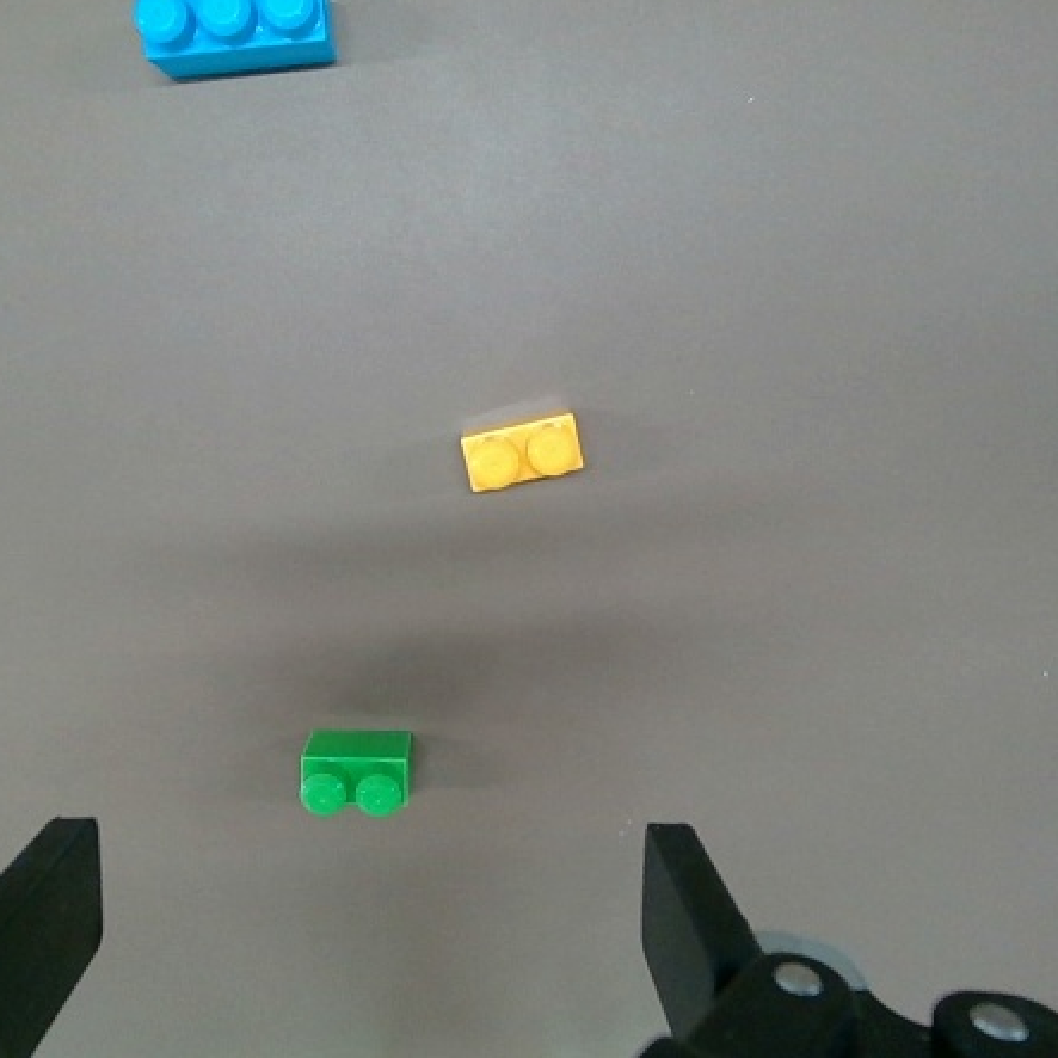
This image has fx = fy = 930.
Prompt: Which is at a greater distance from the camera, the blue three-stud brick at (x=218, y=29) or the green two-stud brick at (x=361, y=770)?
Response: the green two-stud brick

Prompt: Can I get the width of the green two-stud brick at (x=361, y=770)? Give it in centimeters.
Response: 6.2 centimeters

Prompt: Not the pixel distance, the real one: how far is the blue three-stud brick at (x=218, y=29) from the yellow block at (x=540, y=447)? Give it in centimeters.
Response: 26.5 centimeters

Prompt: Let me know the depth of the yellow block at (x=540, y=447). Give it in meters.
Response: 0.492 meters

